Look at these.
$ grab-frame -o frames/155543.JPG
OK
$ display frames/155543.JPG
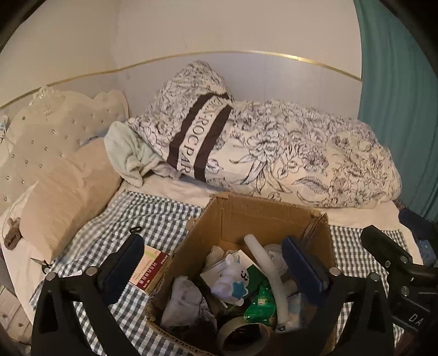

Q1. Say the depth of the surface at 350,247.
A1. 343mm

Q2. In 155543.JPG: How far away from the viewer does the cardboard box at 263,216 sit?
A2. 326mm

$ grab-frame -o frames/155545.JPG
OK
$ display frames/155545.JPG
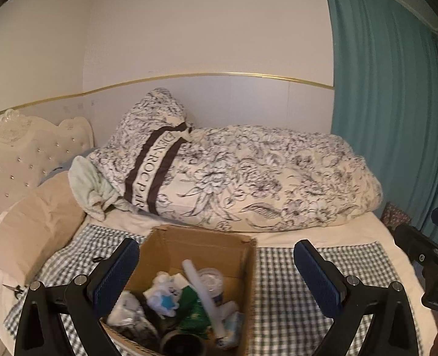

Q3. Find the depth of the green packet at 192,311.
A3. 277mm

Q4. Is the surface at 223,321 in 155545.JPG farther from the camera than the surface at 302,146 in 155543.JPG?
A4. no

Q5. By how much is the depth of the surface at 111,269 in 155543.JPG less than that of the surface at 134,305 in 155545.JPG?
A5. 163mm

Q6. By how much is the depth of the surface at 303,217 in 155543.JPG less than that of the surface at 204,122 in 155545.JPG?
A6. 983mm

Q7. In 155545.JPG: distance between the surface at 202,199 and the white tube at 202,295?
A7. 309mm

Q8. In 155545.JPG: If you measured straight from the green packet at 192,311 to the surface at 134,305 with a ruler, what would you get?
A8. 107mm

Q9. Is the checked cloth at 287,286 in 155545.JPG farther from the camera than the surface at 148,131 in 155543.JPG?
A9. no

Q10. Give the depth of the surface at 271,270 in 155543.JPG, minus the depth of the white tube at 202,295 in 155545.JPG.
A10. -58mm

